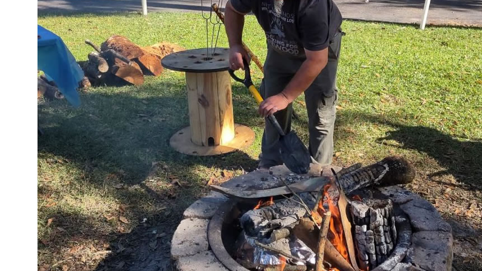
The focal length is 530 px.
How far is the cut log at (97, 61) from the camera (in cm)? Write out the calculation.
Edges: (89, 53), (107, 71)
Real size ≈ 30.5 cm
Apparent size = sqrt((107 - 89)^2 + (71 - 53)^2) = 25 px
Depth = focal length * real size / apparent size = 530 * 30.5 / 25 = 646.6 cm
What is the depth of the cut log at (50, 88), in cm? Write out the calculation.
Edges: (37, 97), (64, 97)
Real size ≈ 29.5 cm
Apparent size = 64 - 37 = 27 px
Depth = focal length * real size / apparent size = 530 * 29.5 / 27 = 579.1 cm
